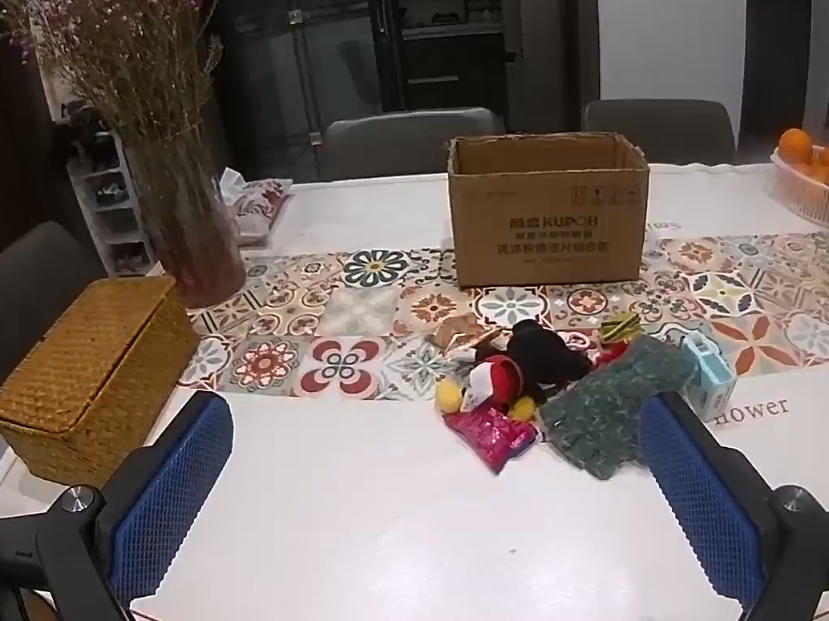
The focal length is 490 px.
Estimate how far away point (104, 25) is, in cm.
42.5
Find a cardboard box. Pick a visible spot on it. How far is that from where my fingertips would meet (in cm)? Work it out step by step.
Where the fingertips would meet: at (434, 384), depth ≈ 13.1 cm
Cardboard box: at (541, 207), depth ≈ 55.5 cm
Forward = object depth - fingertip depth = 55.5 - 13.1 = 42.4 cm
Right of the fingertips ≈ 12.2 cm
Down from the fingertips ≈ -9.0 cm
Straight-line distance = √(forward² + right² + down²) = √(42.4² + 12.2² + (-9.0)²) = 45.0 cm
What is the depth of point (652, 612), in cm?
25.7
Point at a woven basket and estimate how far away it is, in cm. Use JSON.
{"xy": [90, 389], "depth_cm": 37.6}
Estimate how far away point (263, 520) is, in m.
0.359
